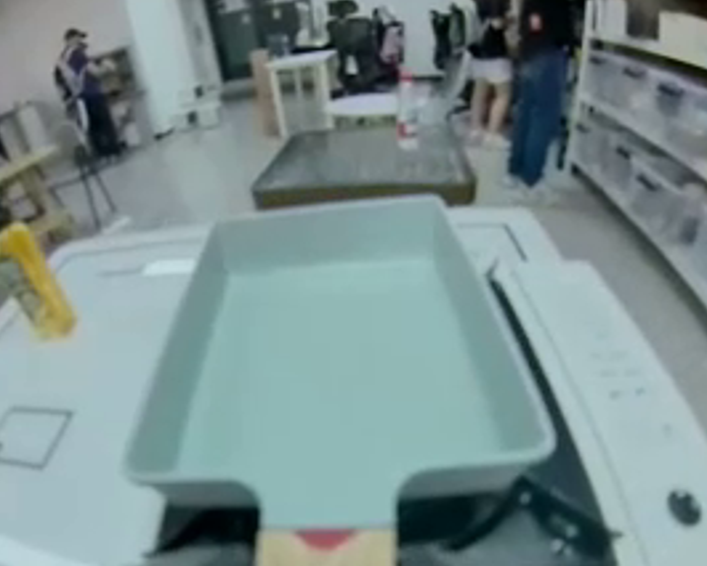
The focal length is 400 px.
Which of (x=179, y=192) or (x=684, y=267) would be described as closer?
(x=684, y=267)

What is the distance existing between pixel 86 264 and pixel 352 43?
420.1 cm

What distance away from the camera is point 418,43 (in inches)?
238.20

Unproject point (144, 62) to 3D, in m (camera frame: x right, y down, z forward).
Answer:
(-2.713, -3.078, 4.795)

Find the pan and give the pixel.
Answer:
(346, 354)

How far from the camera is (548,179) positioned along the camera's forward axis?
108.97 inches

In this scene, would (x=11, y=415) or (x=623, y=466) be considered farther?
(x=11, y=415)

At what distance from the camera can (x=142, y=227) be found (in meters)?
2.838

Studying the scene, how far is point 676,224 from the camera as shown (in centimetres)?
158.0

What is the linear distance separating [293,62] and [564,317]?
13.842 ft

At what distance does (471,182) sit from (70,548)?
1.105 m

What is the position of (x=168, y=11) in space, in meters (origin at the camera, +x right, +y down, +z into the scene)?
(-2.567, -4.067, 5.102)

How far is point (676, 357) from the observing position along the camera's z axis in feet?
4.488

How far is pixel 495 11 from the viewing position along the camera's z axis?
2.885 m

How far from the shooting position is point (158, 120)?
520.7 centimetres

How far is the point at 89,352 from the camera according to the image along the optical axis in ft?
1.309

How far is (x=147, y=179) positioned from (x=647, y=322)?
422.3 centimetres
